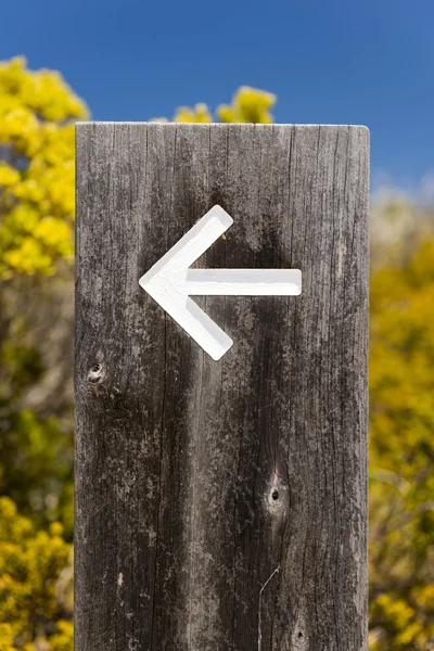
Range to the arrow pointing left located at [208, 281]? (Unit: cm)
approximately 33.5 centimetres
Tell me how far into the scene the spot at [204, 477] sits, measured from the camera. (Unit: cm)
approximately 33.6 centimetres
Could you work out the distance between the arrow pointing left located at [208, 281] and the arrow shaft located at [243, 282]? (Unit: cm)
approximately 1.7 centimetres
The arrow shaft located at [243, 282] — depth? (Unit: cm)
approximately 33.5 centimetres
Need depth of the spot at [109, 418] from the camera. (Unit: cm)
approximately 33.8 centimetres
